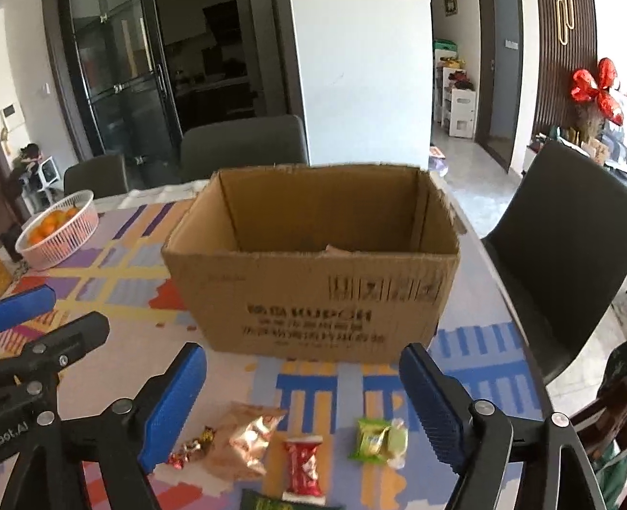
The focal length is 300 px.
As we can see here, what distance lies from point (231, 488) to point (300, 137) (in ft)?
2.454

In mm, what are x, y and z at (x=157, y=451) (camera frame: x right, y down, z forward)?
(-43, 55, 61)

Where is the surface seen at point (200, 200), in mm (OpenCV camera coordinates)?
(-115, -56, 286)

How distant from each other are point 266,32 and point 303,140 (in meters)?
0.915

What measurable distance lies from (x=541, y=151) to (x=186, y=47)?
151.25 inches

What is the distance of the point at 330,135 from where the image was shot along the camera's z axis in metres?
1.329

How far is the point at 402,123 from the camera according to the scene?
1.256 m

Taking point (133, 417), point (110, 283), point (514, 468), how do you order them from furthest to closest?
1. point (110, 283)
2. point (514, 468)
3. point (133, 417)

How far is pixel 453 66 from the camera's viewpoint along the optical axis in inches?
111.68

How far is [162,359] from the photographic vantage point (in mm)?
307

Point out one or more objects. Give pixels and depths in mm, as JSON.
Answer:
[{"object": "candy", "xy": [191, 450], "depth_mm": 207}, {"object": "tan packet", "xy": [248, 445], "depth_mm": 200}, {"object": "red packet", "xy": [305, 467], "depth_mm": 197}]

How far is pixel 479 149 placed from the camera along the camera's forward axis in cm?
281.0

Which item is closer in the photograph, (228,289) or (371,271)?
(371,271)

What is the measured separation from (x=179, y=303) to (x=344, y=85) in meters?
1.187

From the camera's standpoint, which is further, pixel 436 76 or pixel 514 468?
pixel 436 76

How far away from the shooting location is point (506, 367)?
0.259 metres

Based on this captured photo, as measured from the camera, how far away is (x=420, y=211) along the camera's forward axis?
310 mm

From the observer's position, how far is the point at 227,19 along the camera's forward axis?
8.354ft
